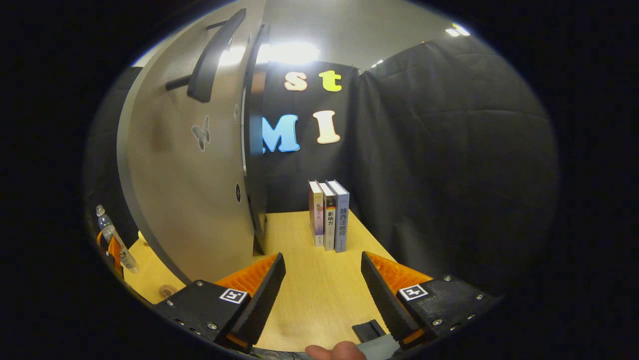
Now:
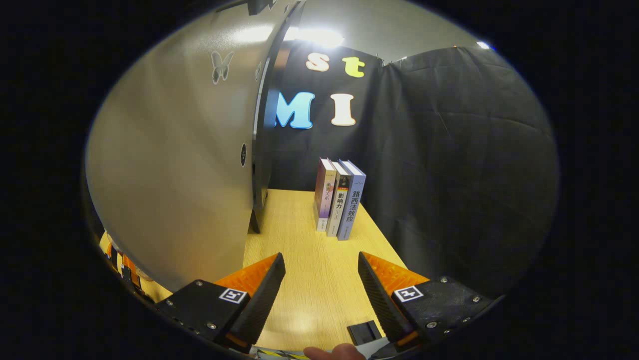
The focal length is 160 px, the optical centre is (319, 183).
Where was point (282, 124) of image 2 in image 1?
[271, 149]
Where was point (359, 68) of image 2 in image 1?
[336, 81]
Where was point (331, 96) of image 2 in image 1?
[313, 114]
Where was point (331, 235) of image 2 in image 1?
[328, 249]
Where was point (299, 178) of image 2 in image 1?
[294, 200]
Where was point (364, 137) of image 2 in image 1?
[350, 151]
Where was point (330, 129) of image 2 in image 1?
[317, 148]
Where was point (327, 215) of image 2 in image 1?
[321, 232]
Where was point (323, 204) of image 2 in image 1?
[316, 223]
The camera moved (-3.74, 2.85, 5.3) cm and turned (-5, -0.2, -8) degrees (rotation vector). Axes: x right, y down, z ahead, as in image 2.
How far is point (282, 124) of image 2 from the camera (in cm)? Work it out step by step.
Same point in image 1: (271, 149)
Lens distortion: too large to triangulate
Estimated depth ≈ 83.7 cm
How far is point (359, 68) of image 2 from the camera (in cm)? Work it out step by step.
Same point in image 1: (336, 81)
Lens distortion: too large to triangulate
Estimated depth ≈ 90.4 cm
